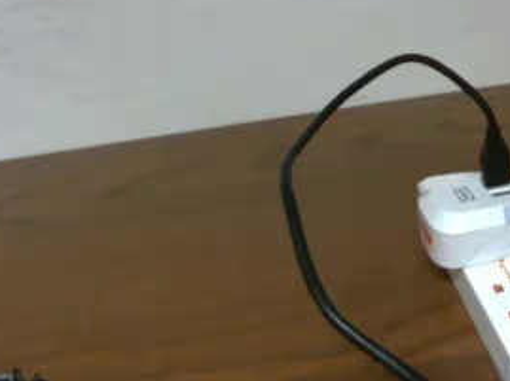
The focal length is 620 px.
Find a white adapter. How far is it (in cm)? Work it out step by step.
Position in the image: (482, 222)
Endpoints: (478, 174), (488, 261)
Size in the image = √((488 - 478)² + (261 - 174)²) = 88 px
Actual size ≈ 5.0 cm
Depth = focal length · actual size / size in the image = 620 · 5.0 / 88 = 35.2 cm
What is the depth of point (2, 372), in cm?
34.8
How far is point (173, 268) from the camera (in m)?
0.417
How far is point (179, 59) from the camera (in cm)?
57.8
